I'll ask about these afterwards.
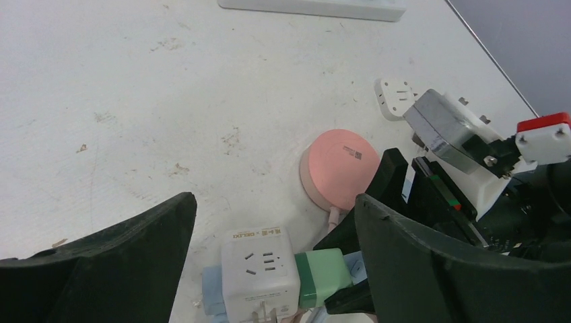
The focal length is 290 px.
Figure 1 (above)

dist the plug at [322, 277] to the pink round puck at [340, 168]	142 mm
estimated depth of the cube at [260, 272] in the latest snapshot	214 mm
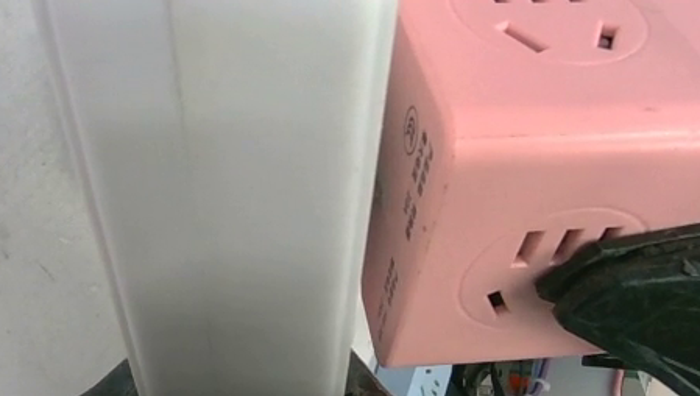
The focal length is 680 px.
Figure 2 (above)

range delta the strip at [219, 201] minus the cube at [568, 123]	-31 mm
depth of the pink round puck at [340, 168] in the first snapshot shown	341 mm
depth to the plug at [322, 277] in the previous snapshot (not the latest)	234 mm
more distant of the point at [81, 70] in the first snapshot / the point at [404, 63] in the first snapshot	the point at [404, 63] in the first snapshot
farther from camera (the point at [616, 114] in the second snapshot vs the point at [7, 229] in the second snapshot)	the point at [7, 229] in the second snapshot
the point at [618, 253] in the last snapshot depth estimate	108 mm
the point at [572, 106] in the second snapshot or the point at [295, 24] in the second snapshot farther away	the point at [572, 106] in the second snapshot
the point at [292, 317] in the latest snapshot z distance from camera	78 mm
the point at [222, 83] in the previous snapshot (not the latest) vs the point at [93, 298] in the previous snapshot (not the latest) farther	the point at [222, 83] in the previous snapshot (not the latest)
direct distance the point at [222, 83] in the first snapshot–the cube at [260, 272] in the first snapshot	240 mm
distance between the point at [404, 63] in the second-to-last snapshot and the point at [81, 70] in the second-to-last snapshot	449 mm
